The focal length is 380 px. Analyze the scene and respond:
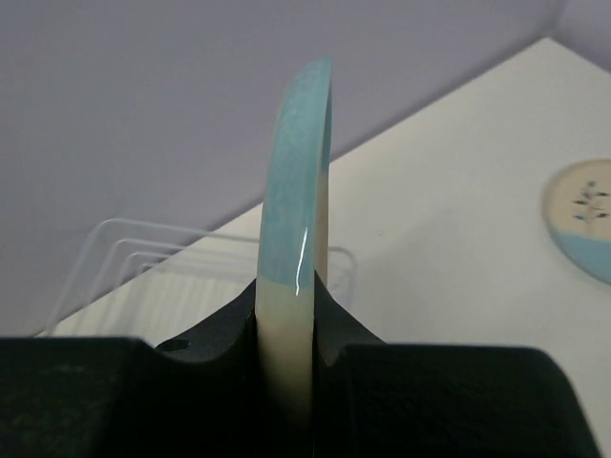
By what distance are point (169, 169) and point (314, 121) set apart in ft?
1.174

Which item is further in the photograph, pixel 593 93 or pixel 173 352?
pixel 593 93

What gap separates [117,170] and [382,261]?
0.341 meters

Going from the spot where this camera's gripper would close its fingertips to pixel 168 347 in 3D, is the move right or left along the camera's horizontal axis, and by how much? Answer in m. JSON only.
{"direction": "left", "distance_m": 0.020}

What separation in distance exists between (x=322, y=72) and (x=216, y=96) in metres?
0.298

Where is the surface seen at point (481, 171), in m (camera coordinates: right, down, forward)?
(0.270, -0.092, 0.566)

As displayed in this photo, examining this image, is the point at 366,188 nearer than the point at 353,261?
No

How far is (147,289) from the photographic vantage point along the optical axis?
51.5 cm

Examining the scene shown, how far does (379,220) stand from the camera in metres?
0.540

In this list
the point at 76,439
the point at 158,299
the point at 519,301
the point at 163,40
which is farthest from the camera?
the point at 158,299

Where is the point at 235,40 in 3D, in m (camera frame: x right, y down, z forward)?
(-0.065, -0.181, 0.352)

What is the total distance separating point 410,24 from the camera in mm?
472

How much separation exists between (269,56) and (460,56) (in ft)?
1.207

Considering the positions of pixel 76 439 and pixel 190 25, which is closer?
pixel 76 439

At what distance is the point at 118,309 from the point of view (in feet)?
1.654

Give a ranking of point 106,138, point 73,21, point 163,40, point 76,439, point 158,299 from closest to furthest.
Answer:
1. point 76,439
2. point 73,21
3. point 163,40
4. point 106,138
5. point 158,299

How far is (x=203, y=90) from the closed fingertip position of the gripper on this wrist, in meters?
0.291

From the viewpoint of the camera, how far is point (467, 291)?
482 mm

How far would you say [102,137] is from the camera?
1.145ft

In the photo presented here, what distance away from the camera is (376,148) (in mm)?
601

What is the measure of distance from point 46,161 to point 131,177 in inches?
3.27

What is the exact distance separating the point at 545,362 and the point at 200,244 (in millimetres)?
536

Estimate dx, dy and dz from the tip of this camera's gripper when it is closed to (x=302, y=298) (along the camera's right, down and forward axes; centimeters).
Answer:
(0.5, -0.2, -6.1)

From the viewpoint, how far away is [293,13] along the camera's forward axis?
36.6cm

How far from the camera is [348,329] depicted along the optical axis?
87 mm

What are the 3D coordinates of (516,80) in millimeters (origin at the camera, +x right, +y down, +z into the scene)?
(373, -264, 647)

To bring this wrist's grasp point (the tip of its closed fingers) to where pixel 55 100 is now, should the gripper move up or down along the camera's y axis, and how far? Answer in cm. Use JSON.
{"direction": "up", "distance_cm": 12.4}
